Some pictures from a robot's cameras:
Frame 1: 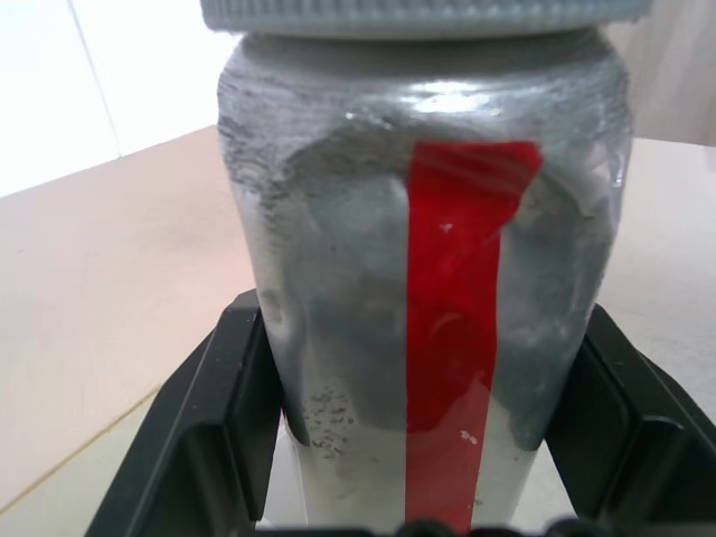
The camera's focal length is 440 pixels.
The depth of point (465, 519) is 3 in.
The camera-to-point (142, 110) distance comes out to 23 in.
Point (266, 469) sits 3 in from the camera.
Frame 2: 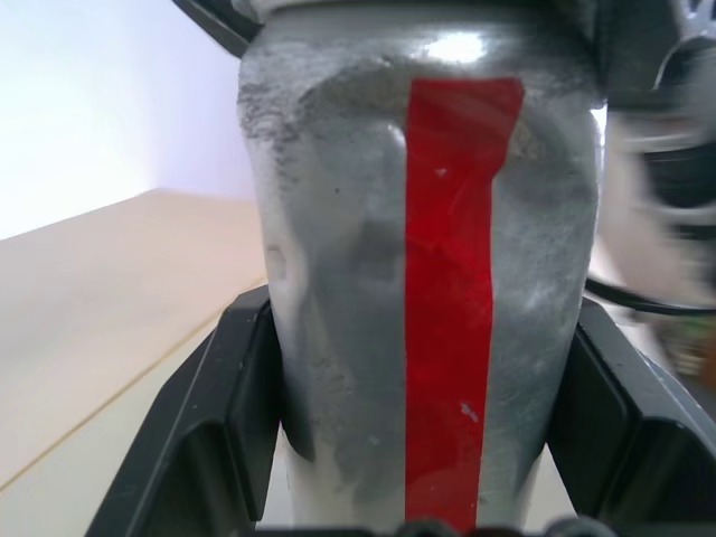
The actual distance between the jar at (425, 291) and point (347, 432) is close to 1 in.
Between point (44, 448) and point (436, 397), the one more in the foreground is point (436, 397).
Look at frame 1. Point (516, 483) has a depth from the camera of 3 in.
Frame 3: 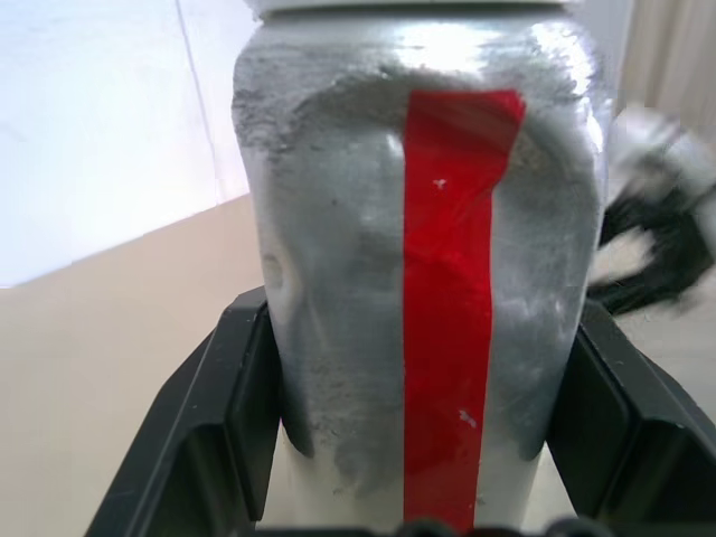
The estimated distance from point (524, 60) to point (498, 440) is 2 in.
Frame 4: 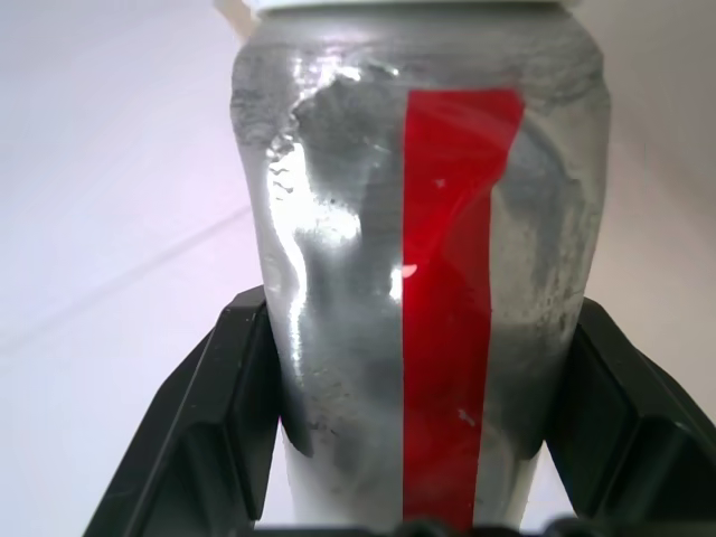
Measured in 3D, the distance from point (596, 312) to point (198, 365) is 3 in.
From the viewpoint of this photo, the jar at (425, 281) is 2 in away.
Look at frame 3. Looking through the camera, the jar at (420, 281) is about 2 in away.
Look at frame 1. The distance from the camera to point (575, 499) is 3 in.
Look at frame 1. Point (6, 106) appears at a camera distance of 19 in.
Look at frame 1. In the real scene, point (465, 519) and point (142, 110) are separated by 26 in, point to point.
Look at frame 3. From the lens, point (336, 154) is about 2 in away.
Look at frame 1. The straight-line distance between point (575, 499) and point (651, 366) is 1 in.
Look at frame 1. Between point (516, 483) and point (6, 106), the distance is 24 in.
